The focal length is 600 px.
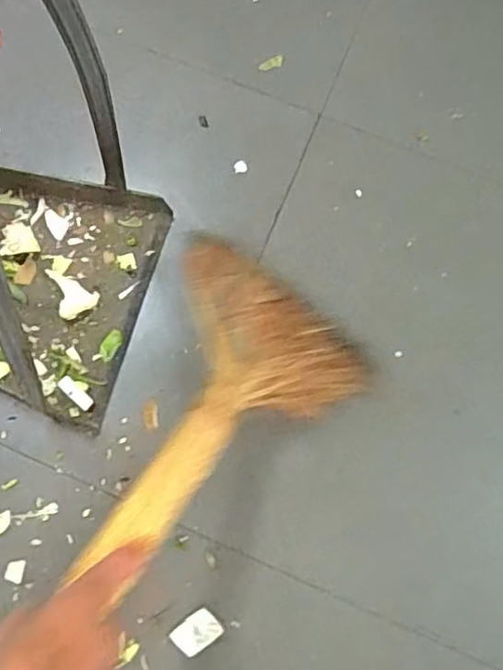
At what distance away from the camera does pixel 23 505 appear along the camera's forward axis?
2.400ft

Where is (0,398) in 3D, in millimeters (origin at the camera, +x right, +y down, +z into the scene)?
(-310, 77, 744)

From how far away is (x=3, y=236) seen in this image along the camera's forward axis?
2.487 ft

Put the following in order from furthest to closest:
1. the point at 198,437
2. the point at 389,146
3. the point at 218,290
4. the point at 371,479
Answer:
1. the point at 389,146
2. the point at 371,479
3. the point at 218,290
4. the point at 198,437

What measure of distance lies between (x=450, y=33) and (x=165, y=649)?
0.97 metres

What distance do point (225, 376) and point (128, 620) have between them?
30.7 centimetres

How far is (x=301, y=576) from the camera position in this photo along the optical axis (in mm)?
747

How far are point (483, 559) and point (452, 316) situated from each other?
11.60 inches

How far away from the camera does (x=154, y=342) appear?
779mm

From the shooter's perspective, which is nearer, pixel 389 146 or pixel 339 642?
pixel 339 642

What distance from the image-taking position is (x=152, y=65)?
864mm

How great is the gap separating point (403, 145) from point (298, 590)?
610mm

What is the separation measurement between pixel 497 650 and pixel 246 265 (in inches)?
20.66

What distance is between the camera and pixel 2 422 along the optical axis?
74.4 centimetres

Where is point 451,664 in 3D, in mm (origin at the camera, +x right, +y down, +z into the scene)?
(223, 367, 741)

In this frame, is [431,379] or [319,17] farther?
[319,17]

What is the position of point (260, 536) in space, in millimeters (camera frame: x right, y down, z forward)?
(10, 237, 754)

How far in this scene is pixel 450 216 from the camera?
861mm

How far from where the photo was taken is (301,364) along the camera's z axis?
2.356 feet

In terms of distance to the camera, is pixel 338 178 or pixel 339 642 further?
pixel 338 178

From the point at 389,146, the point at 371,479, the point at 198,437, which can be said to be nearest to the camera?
the point at 198,437

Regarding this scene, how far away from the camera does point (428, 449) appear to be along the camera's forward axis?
798mm

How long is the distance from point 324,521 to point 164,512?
33.0 centimetres
